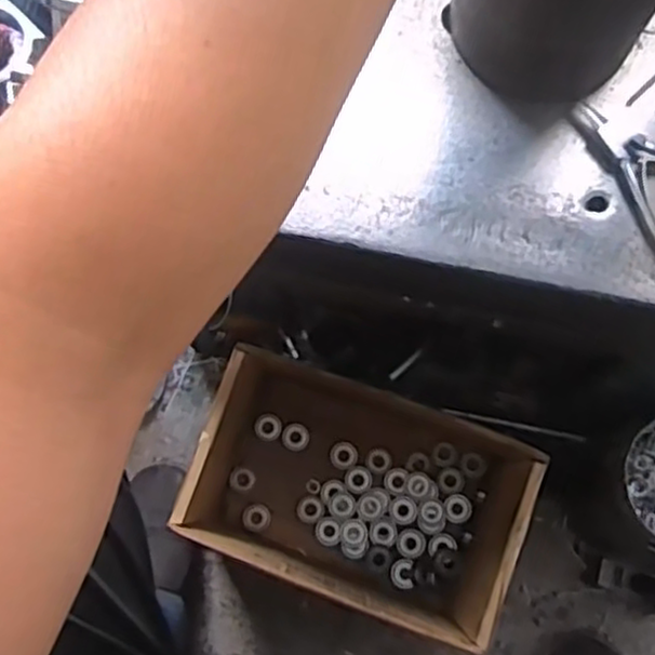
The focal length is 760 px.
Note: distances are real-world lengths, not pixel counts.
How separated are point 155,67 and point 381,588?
74.9cm

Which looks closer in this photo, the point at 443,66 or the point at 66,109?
the point at 66,109

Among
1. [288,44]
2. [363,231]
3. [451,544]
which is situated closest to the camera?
[288,44]

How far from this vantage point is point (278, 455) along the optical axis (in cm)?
87.4

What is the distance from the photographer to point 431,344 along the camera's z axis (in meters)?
0.869

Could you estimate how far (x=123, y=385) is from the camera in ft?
0.734

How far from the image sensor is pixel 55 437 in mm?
199

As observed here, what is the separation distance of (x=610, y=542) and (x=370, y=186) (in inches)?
22.63

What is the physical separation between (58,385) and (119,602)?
0.340m

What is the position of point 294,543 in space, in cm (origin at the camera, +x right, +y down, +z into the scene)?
(-3.8, 24.7, 86.9)

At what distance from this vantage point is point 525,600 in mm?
866

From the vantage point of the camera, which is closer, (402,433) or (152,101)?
(152,101)

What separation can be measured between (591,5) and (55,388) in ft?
1.280

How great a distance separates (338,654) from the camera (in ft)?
2.781

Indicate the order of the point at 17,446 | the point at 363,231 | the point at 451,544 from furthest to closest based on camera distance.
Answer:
the point at 451,544, the point at 363,231, the point at 17,446

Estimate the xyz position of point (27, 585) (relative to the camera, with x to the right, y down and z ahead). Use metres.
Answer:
(-0.078, 0.067, 0.196)

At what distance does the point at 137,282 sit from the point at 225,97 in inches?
2.19

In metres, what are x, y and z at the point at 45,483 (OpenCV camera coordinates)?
(-0.074, 0.041, 0.196)

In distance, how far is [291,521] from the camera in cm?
86.8

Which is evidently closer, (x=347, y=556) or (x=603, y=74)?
(x=603, y=74)

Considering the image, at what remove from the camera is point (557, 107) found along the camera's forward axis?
53.4cm

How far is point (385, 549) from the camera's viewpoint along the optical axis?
0.849 metres

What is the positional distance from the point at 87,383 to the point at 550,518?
77.4 cm
